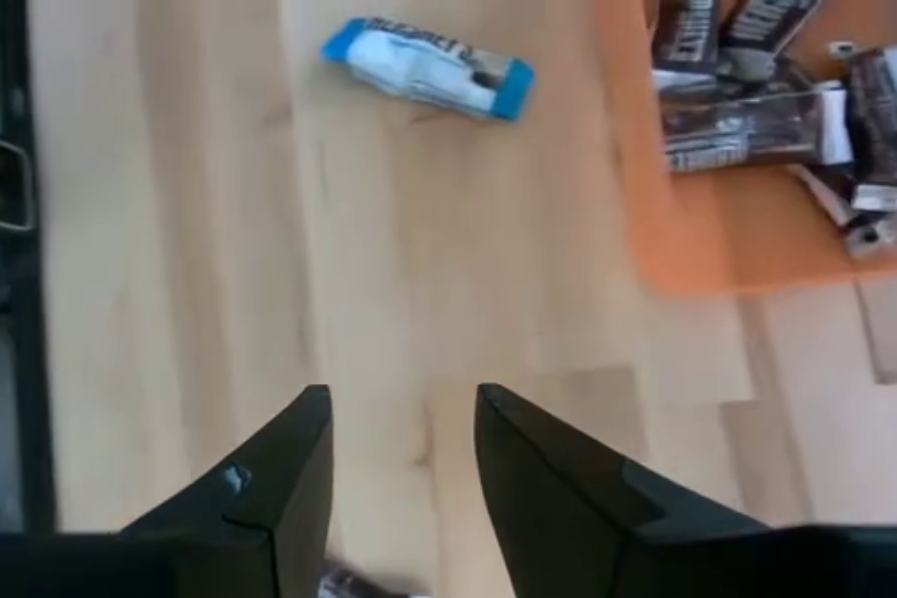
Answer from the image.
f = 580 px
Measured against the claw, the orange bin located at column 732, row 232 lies right.
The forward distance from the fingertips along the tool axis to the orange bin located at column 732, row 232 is 14.0 centimeters.
